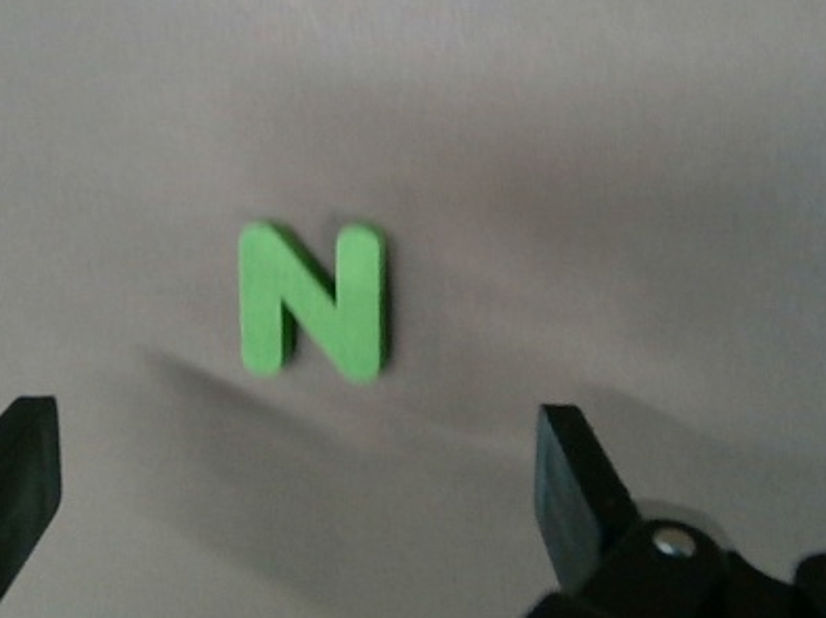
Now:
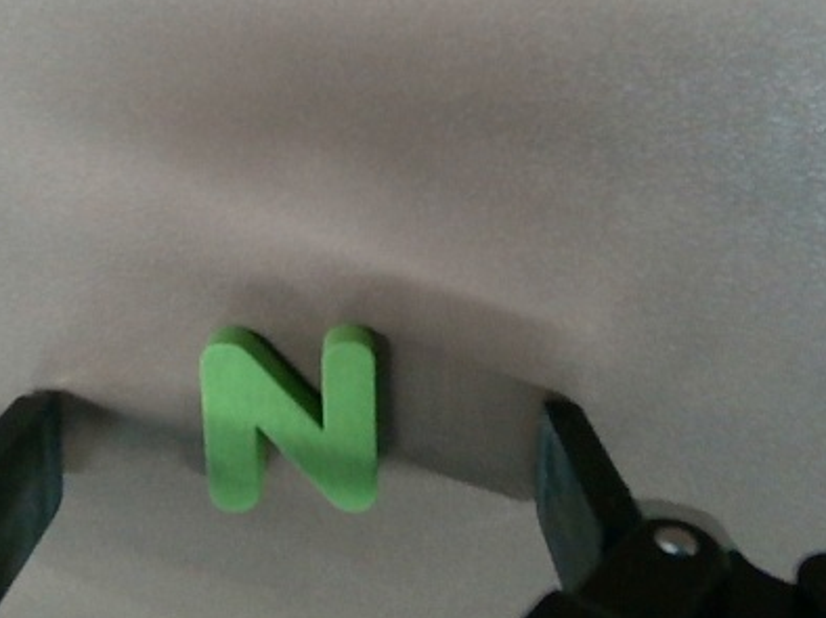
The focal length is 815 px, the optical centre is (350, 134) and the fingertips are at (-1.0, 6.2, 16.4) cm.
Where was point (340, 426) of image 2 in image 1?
[350, 303]
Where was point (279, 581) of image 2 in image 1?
[297, 447]
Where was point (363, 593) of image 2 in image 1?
[372, 467]
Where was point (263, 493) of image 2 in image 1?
[284, 357]
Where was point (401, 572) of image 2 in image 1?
[405, 450]
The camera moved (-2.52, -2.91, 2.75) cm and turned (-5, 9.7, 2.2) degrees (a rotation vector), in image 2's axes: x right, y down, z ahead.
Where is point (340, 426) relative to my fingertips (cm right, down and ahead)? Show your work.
In image 1: (350, 303)
Lens distortion: small
With the camera's turn undone = (350, 303) rotated by (5, -9.7, -2.2) degrees = (217, 234)
Parallax in y = 234 - 426 = -192 px
Pixels from centre = 234 - 134 = 100 px
Depth = (focal length × move down - pixels from centre × move ahead) / parallax = (815 × (-2.91) - 100 × 2.75) / (-192) = (-2371.65 - 275) / (-192) = -2646.65 / (-192) = 13.8 cm
Right of the camera = (x - centre x) × depth / focal length = (340 - 350) × 13.8 / 815 = -0.2 cm
Down from the camera = (y - centre y) × depth / focal length = (426 - 134) × 13.8 / 815 = 4.9 cm
Offset = (right, down, depth) - fingertips = (-0.2, 4.9, 13.8) - (-1.0, 6.2, 16.4) = (0.8, -1.3, -2.6) cm
If I closed now, would that point be between the fingertips? maybe
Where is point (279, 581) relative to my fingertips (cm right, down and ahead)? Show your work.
In image 1: (297, 447)
Lens distortion: small
With the camera's turn undone = (297, 447) rotated by (5, -9.7, -2.2) degrees = (170, 379)
Parallax in y = 379 - 581 = -202 px
Pixels from centre = 379 - 134 = 245 px
Depth = (focal length × move down - pixels from centre × move ahead) / parallax = (815 × (-2.91) - 245 × 2.75) / (-202) = (-2371.65 - 673.75) / (-202) = -3045.4 / (-202) = 15.1 cm
Right of the camera = (x - centre x) × depth / focal length = (279 - 350) × 15.1 / 815 = -1.3 cm
Down from the camera = (y - centre y) × depth / focal length = (581 - 134) × 15.1 / 815 = 8.3 cm
Offset = (right, down, depth) - fingertips = (-1.3, 8.3, 15.1) - (-1.0, 6.2, 16.4) = (-0.3, 2.1, -1.3) cm
If I closed now, would that point be between the fingertips? no
